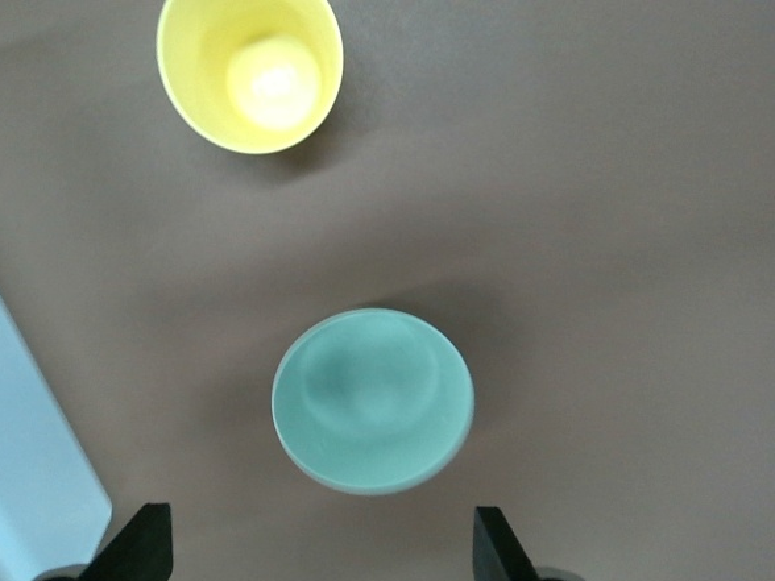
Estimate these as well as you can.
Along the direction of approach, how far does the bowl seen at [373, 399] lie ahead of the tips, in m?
0.188 m
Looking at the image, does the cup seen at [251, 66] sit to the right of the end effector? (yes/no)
No
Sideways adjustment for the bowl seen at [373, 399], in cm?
Right 2.1 cm
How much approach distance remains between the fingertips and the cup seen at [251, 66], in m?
0.137 m
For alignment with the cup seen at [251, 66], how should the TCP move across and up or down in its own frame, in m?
Left 0.049 m / up 0.194 m
